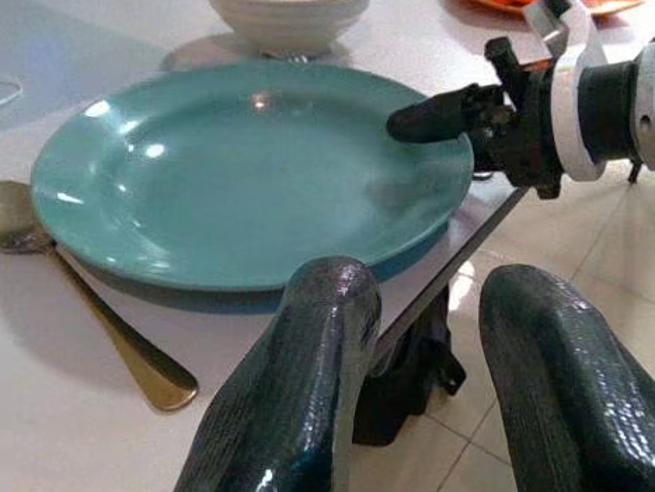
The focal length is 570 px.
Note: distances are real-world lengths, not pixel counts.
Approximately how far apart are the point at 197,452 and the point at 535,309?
0.154ft

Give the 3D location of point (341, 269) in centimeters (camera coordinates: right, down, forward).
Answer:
(0.2, 0.4, 9.2)

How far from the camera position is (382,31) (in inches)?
20.08

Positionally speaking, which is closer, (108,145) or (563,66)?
(563,66)

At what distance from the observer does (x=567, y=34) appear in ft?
0.87

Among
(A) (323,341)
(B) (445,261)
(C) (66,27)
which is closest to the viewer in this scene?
(A) (323,341)

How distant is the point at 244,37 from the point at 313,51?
0.06m

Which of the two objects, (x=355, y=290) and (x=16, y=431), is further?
(x=16, y=431)

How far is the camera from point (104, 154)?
32.4 centimetres

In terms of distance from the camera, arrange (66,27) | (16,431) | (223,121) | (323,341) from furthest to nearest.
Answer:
(66,27) → (223,121) → (16,431) → (323,341)

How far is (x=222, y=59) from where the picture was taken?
0.44 meters

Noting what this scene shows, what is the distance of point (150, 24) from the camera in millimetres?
500

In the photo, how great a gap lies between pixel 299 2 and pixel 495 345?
0.38m

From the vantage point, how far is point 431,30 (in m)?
0.51

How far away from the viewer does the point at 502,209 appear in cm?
30.9

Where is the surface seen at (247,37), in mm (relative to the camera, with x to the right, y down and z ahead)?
(-65, -170, 463)

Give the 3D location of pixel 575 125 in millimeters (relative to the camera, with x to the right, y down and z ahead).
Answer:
(111, -54, 245)

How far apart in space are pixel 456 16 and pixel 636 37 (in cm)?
17.0

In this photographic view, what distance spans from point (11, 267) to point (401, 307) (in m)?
0.18

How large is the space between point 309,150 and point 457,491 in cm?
71.6

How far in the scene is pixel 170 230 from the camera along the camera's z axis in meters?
0.29

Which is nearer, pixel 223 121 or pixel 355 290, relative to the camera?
pixel 355 290

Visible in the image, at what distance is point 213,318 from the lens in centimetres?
25.2
